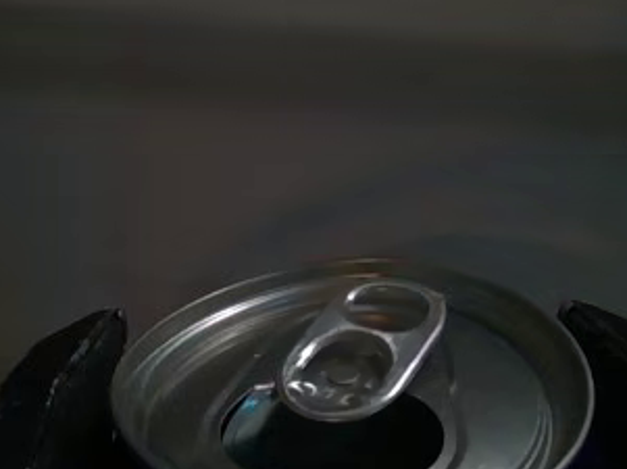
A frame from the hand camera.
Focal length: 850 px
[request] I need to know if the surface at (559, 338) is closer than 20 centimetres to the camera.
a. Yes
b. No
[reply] a
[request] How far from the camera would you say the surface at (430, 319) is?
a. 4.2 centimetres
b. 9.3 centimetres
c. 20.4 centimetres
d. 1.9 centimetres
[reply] b
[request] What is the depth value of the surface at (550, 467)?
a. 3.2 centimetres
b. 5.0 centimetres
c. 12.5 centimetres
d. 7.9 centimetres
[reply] d
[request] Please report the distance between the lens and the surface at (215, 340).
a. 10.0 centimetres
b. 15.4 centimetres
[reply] a
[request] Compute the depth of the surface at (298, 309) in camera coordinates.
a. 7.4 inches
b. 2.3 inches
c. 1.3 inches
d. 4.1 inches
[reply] d
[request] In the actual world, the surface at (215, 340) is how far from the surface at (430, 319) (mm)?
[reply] 26 millimetres
